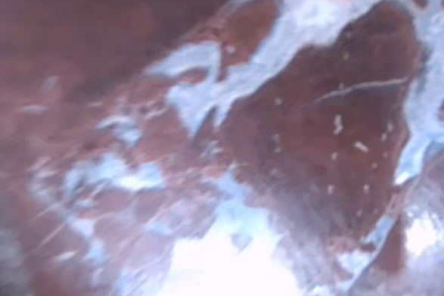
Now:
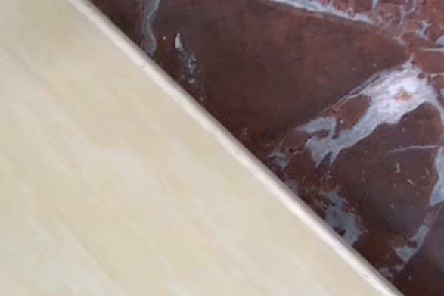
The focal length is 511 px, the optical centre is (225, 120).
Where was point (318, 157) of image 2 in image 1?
[192, 118]
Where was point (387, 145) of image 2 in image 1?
[317, 86]
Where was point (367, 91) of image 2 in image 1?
out of view
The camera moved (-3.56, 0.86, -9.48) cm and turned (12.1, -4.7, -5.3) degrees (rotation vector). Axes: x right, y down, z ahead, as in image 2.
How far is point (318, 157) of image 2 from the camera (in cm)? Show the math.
Same point in image 1: (192, 118)
Lens distortion: small
Without the rotation = (192, 118) rotated by (-12.1, 4.7, 5.3) degrees = (229, 226)
Disparity in x = 229 - 318 = -89 px
Pixels from centre = 229 - 225 = 4 px
Depth = (focal length * move right - pixels from centre * move ahead) / disparity = (511 * (-3.56) - 4 * (-9.48)) / (-89) = (-1819.16 - (-37.92)) / (-89) = -1781.24 / (-89) = 20.0 cm
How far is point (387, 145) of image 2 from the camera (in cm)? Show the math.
Same point in image 1: (317, 86)
Lens distortion: small
Without the rotation = (317, 86) rotated by (-12.1, 4.7, 5.3) degrees = (360, 206)
Disparity in y = 206 - 145 = 61 px
Pixels from centre = 206 - 120 = 86 px
Depth = (focal length * move down - pixels from centre * move ahead) / disparity = (511 * 0.86 - 86 * (-9.48)) / 61 = (439.46 - (-815.28)) / 61 = 1254.74 / 61 = 20.6 cm
